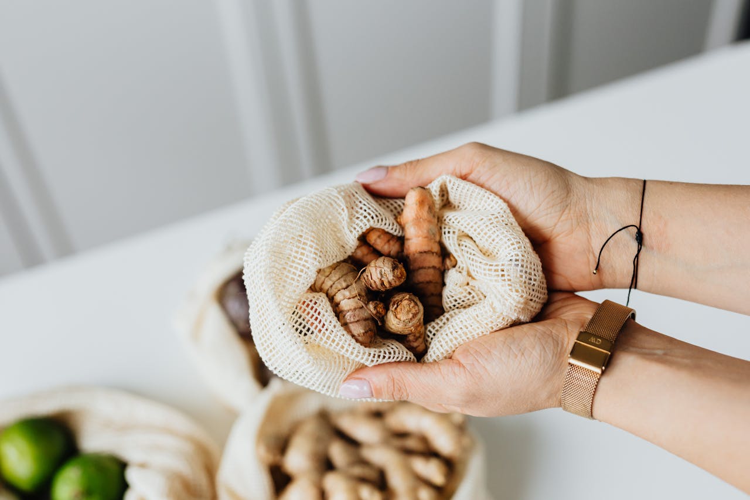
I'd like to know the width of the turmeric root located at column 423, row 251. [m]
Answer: Maybe 0.020 m.
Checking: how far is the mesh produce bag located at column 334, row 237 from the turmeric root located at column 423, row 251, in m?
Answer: roughly 0.050 m
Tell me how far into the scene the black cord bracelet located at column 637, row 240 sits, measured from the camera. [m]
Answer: Depth: 0.449 m.
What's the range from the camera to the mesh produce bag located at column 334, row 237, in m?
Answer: Close to 0.413 m.
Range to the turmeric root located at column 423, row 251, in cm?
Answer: Approximately 41.3 cm.
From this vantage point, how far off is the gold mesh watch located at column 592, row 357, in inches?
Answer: I'd say 15.4 in.
